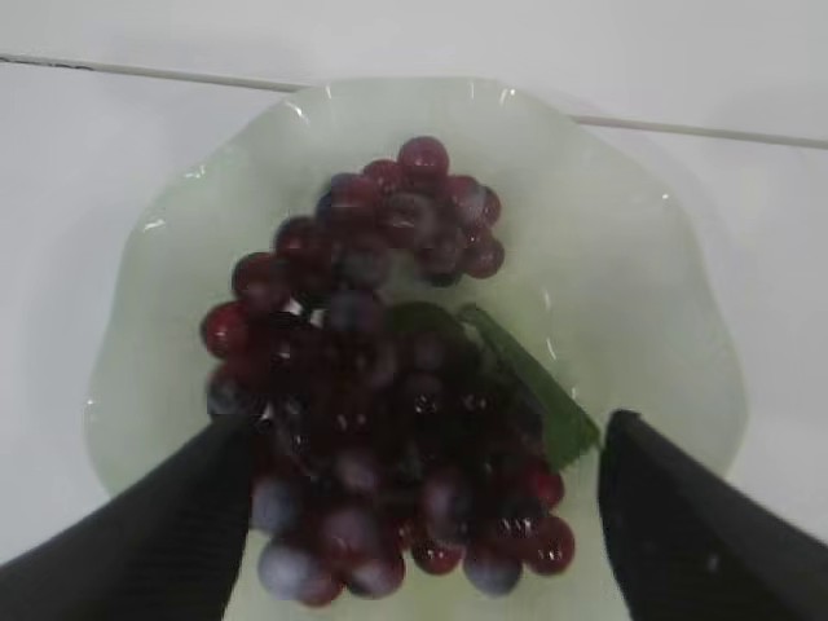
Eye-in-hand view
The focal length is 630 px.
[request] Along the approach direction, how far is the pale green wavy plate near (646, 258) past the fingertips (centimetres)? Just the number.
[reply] 16.8
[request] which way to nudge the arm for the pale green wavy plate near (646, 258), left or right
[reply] right
